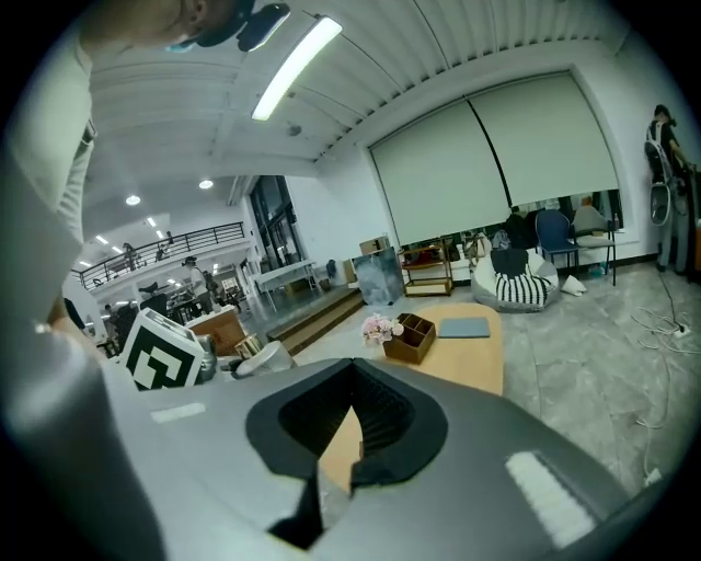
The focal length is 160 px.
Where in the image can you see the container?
(264, 361)

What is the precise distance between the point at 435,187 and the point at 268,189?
18.738 ft

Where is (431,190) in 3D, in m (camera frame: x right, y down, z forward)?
(1.194, -1.333, 2.156)

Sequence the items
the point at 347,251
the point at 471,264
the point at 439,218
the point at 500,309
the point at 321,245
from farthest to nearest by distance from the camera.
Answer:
the point at 321,245, the point at 347,251, the point at 439,218, the point at 471,264, the point at 500,309

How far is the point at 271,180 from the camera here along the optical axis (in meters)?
5.062

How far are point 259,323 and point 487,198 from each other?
4.041 m

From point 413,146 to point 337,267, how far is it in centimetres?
266.3

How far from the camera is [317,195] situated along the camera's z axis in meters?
3.398

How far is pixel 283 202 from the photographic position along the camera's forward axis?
4.905 meters

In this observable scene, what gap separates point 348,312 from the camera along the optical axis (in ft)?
8.251

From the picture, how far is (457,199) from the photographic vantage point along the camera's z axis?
1976 millimetres

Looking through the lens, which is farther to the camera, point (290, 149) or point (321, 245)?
point (321, 245)

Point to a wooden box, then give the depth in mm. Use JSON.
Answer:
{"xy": [416, 334], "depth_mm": 660}

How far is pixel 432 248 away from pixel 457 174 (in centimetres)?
111.7

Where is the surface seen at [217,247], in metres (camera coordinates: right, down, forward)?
(-6.181, -1.490, 6.364)

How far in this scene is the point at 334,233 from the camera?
11.242ft

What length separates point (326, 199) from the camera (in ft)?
10.695

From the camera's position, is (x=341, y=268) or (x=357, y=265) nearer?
(x=357, y=265)

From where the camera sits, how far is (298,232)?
4884 mm
